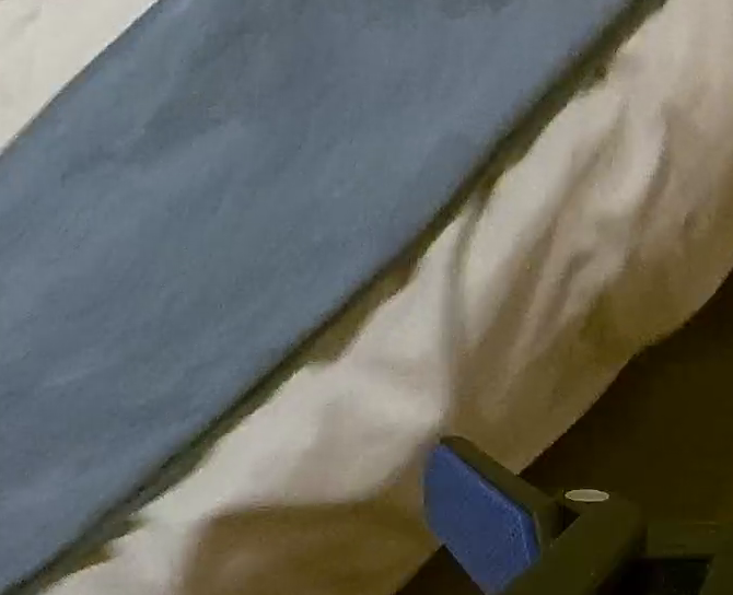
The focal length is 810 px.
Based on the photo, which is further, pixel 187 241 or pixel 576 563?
pixel 187 241

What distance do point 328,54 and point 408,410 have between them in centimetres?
19.3

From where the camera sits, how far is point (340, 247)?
0.399 m

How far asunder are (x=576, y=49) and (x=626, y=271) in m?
0.129

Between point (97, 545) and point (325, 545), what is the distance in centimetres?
11.3

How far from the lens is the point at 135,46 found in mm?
433

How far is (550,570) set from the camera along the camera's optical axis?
0.270 ft

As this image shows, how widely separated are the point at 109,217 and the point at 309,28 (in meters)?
0.151

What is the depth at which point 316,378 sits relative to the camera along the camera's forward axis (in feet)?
1.277

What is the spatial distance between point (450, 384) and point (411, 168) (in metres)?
0.109

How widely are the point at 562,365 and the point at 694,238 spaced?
12.0cm

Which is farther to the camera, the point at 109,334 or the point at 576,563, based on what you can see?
the point at 109,334

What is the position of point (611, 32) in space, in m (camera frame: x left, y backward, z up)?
(-0.145, -0.441, 0.148)

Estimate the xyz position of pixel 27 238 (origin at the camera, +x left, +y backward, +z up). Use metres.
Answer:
(0.176, -0.402, 0.031)

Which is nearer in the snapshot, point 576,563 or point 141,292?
point 576,563

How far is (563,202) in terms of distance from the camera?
1.410ft

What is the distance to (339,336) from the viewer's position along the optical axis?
39.5 centimetres

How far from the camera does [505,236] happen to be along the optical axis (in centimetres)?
41.8

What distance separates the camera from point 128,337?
388 millimetres

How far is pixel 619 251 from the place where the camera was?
0.457m

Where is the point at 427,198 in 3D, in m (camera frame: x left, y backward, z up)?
(-0.031, -0.408, 0.049)
